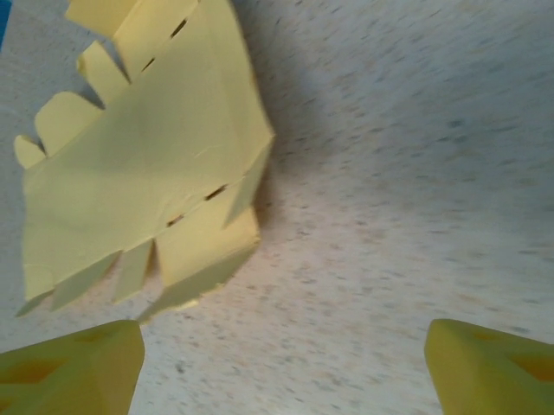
<question>What is the distance between the camera and pixel column 255, row 296? Reply in plain English.</question>
<answer>About 20.5 centimetres from the camera.</answer>
<question>How much is the distance from pixel column 61, row 128 to pixel column 43, row 286? Reply in plain English.</question>
<answer>Straight line: 16.4 centimetres.</answer>
<question>which one closer to camera, pixel column 140, row 69 or pixel column 210, row 321? Reply in plain English.</question>
<answer>Pixel column 210, row 321 sits closer.</answer>
<question>pixel column 43, row 286 further than 19 centimetres from cam
Return a boolean.</question>
<answer>true</answer>
<question>How much further away from here is pixel column 61, row 128 than pixel column 488, row 255? Reply in plain English.</question>
<answer>Depth difference is 20.7 centimetres.</answer>
